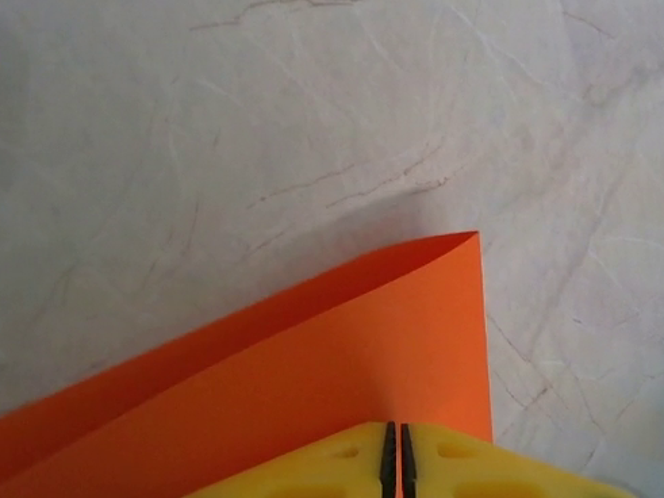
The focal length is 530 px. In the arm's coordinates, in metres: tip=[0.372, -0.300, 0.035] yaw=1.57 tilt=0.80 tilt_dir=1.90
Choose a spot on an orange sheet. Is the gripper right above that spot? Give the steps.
Orange sheet: at (379, 340)
Spot straight below the gripper: (348, 419)
Offset right in the picture ≈ 0.001 m
Offset up in the picture ≈ 0.019 m
Picture right, in the arm's axes = (cos(yaw), sin(yaw)) = (cos(1.57), sin(1.57)) = (0.001, 1.000)
Picture up, in the arm's axes = (-sin(yaw), cos(yaw)) = (-1.000, 0.001)
Move = offset right × picture right + offset up × picture up = 0.001 × (0.001, 1.000) + 0.019 × (-1.000, 0.001) = (-0.019, 0.001) m
New position = tip + move = (0.372, -0.300) + (-0.019, 0.001) = (0.353, -0.299) m
Length of the move = √((-0.019)² + 0.001²) = 0.019 m
Lined up (within 0.02 m)? 0.019 < 0.02, so yes
